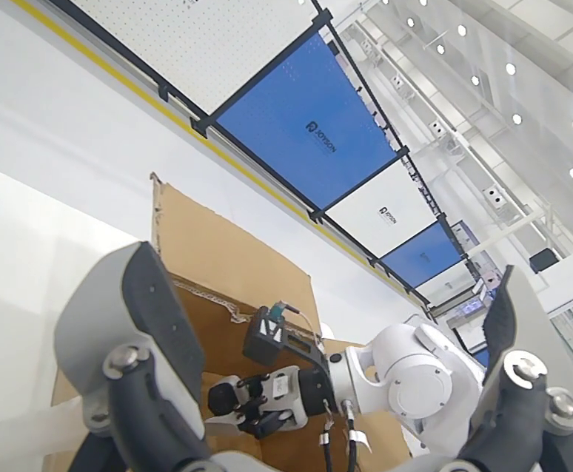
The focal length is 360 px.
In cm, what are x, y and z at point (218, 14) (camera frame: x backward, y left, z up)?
(-200.9, 37.3, 121.3)

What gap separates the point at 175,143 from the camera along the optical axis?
6.985 ft

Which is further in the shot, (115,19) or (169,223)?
(115,19)

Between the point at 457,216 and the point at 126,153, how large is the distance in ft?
18.495

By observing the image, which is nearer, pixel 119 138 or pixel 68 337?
pixel 68 337

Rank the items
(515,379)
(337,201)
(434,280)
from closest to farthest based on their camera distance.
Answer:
(515,379) < (337,201) < (434,280)

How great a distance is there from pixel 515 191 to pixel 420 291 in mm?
2872

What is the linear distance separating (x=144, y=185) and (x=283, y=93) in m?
1.195

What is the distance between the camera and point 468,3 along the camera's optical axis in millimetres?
5719

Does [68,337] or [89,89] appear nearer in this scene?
[68,337]

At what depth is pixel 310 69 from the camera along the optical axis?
7.651 feet

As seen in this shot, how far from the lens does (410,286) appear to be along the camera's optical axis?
14.591 feet

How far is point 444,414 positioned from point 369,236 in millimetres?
3396

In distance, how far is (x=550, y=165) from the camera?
17.964 ft

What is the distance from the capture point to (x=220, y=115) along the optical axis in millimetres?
2446

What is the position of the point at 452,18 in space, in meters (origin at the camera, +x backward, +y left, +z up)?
(-6.094, -2.965, 3.933)

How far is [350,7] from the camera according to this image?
605.5 cm

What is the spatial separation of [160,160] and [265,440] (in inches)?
65.08

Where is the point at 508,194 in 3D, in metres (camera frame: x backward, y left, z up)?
(-5.859, -3.927, 0.757)

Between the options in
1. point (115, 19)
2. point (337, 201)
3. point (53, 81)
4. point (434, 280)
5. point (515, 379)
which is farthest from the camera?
point (434, 280)

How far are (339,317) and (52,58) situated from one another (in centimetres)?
217.6

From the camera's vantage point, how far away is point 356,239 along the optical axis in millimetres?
3667

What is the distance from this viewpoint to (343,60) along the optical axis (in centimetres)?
233.5
